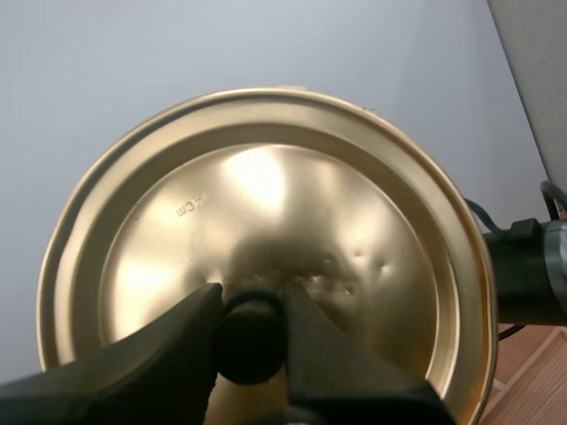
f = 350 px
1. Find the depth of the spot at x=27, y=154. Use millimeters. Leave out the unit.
390
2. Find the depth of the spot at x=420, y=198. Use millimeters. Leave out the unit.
126
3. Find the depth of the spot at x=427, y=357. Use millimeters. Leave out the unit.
132
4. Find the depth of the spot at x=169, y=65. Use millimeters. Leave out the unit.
436
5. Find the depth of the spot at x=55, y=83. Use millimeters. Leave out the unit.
393
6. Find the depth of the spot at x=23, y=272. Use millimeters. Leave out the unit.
383
